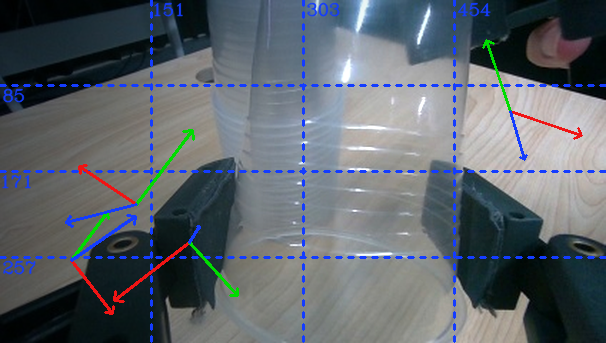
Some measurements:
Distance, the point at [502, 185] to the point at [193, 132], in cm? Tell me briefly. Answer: 27.4 centimetres or so.
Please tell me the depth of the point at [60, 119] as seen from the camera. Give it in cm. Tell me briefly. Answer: Maybe 32.1 centimetres.
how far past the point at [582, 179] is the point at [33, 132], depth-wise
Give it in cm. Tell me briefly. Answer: My estimate is 5.6 centimetres.
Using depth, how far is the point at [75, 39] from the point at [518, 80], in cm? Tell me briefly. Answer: Straight line: 164.1 centimetres.
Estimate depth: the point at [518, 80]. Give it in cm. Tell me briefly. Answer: Roughly 38.1 centimetres.
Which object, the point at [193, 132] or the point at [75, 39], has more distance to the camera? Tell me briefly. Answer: The point at [75, 39], by depth.
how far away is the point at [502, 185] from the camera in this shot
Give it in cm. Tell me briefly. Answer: Its depth is about 24.3 centimetres.
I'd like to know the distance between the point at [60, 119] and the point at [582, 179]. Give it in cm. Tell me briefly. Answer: About 48.8 centimetres.
